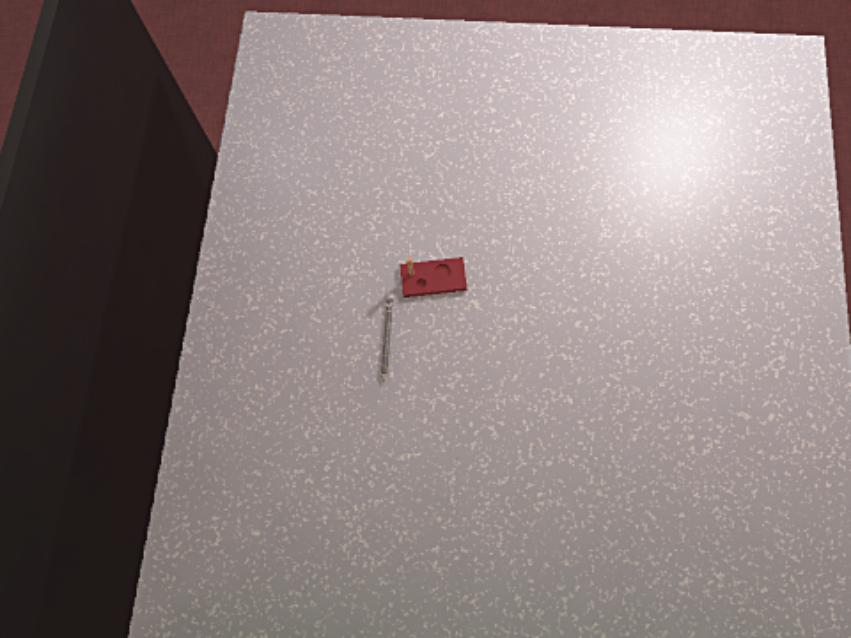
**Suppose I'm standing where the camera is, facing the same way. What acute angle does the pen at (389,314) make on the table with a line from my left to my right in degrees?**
86

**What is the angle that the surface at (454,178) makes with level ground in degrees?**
0

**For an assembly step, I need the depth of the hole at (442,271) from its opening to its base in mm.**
4

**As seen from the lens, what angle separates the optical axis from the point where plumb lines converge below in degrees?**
19

